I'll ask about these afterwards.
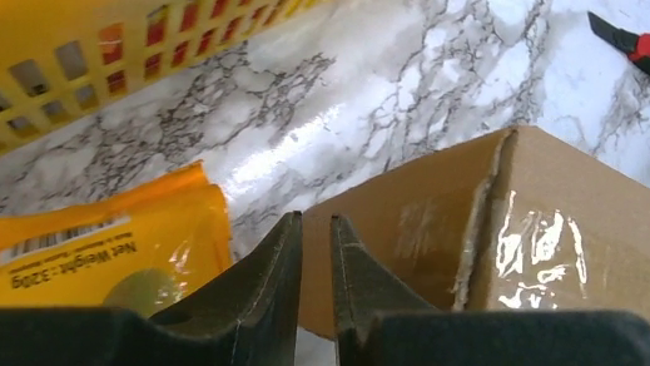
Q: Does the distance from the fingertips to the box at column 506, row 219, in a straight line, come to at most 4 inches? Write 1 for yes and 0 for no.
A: 1
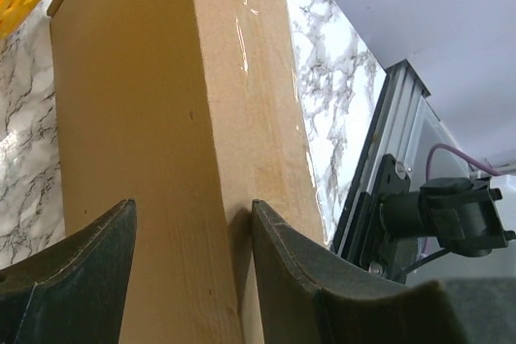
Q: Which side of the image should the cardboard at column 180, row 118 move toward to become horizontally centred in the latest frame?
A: right
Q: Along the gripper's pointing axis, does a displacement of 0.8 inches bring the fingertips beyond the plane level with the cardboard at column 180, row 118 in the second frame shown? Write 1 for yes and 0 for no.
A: 0
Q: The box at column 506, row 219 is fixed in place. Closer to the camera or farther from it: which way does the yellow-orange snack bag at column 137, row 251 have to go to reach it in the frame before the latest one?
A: closer
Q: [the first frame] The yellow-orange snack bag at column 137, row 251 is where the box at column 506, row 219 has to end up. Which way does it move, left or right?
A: left
